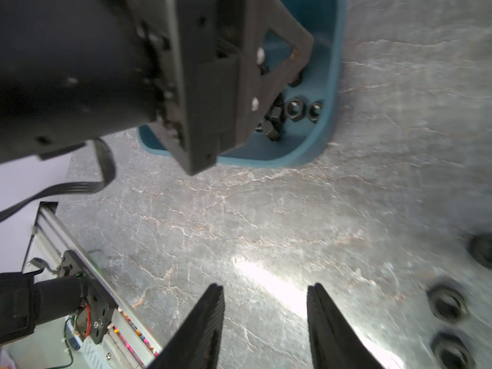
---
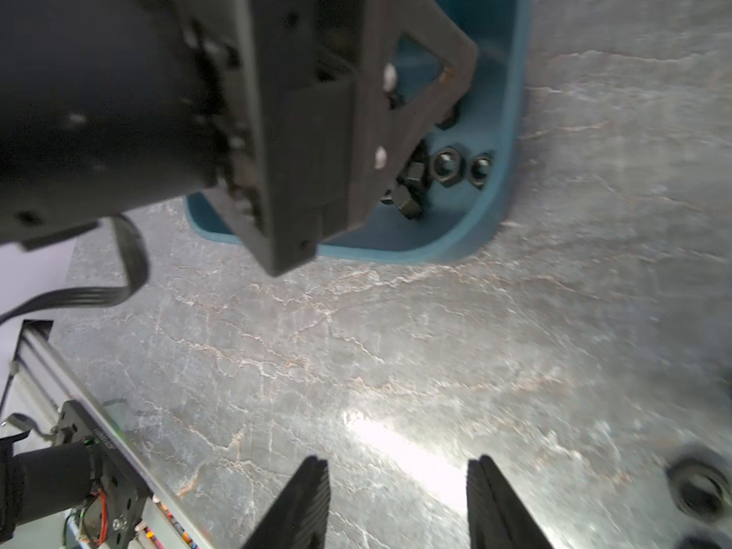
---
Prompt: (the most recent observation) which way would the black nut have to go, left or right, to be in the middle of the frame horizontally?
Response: left

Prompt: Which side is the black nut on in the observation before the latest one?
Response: right

